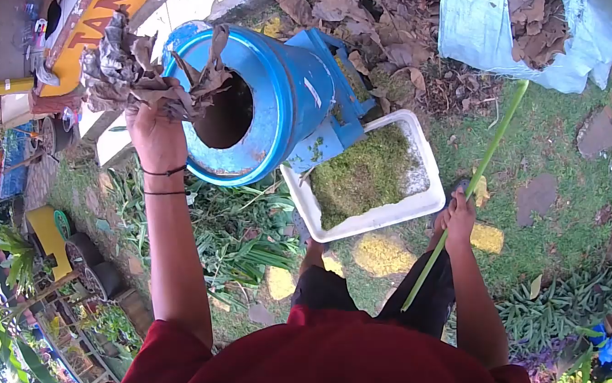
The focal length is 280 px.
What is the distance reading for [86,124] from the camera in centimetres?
163.7

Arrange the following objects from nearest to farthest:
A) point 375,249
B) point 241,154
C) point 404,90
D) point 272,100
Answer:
point 272,100 → point 241,154 → point 404,90 → point 375,249

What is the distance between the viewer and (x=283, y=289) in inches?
66.23

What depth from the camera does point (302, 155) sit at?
799 millimetres

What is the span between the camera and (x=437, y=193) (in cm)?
106.4

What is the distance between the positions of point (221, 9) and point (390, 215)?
121.6cm

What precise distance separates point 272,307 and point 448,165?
137.0 cm

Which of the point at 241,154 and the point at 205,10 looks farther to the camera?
the point at 205,10

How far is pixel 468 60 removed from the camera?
0.777m

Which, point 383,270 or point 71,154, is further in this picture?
point 71,154

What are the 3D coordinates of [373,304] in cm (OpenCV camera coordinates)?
(39.8, 66.2, 151.5)

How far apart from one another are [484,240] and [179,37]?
1.617 meters

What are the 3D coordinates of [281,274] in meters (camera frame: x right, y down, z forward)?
(-0.145, 0.503, 1.640)

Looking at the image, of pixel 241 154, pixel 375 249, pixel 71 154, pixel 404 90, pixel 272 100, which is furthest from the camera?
pixel 71 154

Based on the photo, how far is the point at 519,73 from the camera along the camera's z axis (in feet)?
2.226

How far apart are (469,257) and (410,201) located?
72.7 centimetres

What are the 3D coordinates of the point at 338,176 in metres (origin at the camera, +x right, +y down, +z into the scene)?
(0.140, -0.063, 1.210)

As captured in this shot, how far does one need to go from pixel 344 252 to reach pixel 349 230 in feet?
0.685

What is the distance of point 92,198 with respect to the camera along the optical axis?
232.9cm

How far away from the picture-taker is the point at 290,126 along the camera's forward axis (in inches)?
18.37

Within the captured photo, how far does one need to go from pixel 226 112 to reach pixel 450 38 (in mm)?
705

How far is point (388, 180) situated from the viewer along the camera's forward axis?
1215 mm

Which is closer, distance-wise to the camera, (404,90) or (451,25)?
(451,25)
